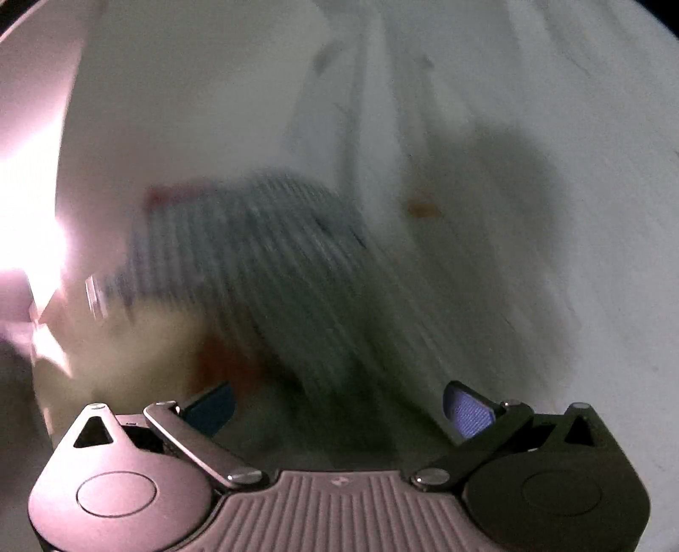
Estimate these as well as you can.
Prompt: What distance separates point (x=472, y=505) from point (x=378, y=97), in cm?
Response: 55.7 cm

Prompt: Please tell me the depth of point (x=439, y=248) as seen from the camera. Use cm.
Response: 47.3 cm

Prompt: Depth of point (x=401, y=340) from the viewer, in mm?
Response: 545 mm

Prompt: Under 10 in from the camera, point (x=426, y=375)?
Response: No

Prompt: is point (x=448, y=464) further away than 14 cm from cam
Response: No

